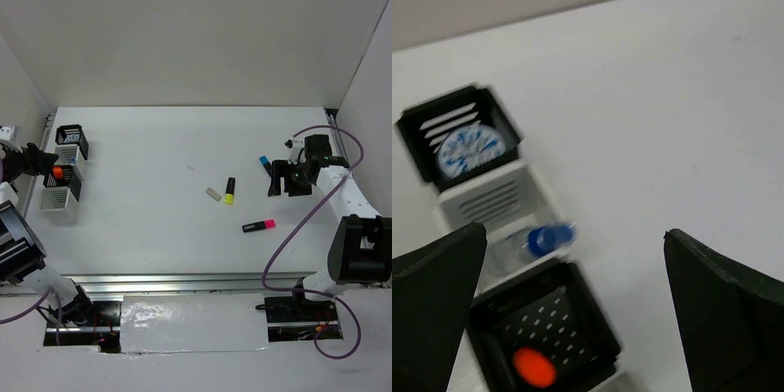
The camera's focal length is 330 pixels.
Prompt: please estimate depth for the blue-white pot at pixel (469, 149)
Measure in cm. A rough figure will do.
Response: 31 cm.

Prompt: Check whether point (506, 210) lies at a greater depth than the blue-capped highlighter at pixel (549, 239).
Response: Yes.

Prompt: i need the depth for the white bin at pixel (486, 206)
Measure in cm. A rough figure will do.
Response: 29 cm.

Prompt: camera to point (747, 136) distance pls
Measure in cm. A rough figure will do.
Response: 44 cm.

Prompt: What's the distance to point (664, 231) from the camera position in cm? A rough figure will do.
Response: 37 cm.

